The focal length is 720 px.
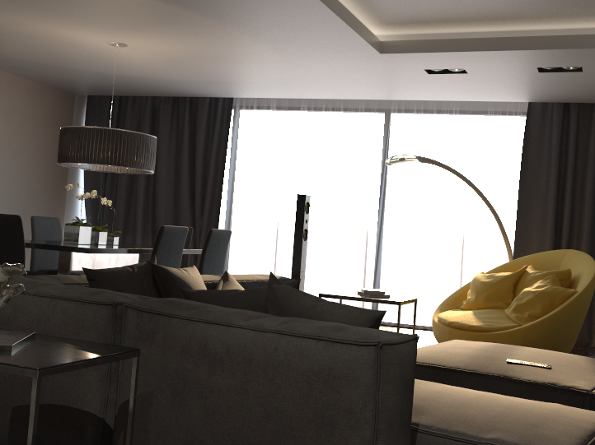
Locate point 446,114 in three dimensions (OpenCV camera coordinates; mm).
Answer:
(1688, -1224, 8111)

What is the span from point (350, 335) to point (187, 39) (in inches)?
172

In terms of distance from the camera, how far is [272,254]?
8.67m

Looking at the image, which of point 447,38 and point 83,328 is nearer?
point 83,328

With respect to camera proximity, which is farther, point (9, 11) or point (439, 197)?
point (439, 197)

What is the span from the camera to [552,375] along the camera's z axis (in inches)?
130

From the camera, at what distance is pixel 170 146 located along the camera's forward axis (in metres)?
8.98

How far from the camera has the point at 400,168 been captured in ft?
27.1

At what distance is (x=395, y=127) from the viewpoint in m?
8.28

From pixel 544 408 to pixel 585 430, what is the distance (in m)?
0.23

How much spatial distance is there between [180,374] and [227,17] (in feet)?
11.4

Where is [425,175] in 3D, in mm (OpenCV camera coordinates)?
(1447, -531, 8105)

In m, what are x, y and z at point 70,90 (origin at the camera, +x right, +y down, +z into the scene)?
(-2.71, -1.59, 8.78)

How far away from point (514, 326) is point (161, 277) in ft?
9.28

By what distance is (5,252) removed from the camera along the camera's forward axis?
5308mm

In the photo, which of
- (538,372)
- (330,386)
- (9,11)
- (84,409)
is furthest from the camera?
(9,11)

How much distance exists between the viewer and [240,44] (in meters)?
5.99

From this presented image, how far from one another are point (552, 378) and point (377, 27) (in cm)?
348

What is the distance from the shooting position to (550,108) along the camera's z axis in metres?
7.43

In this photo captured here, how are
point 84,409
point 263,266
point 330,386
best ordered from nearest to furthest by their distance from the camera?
point 330,386
point 84,409
point 263,266

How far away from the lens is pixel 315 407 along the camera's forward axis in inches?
83.9

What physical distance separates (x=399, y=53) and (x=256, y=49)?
3.96ft

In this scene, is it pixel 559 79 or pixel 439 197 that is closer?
pixel 559 79
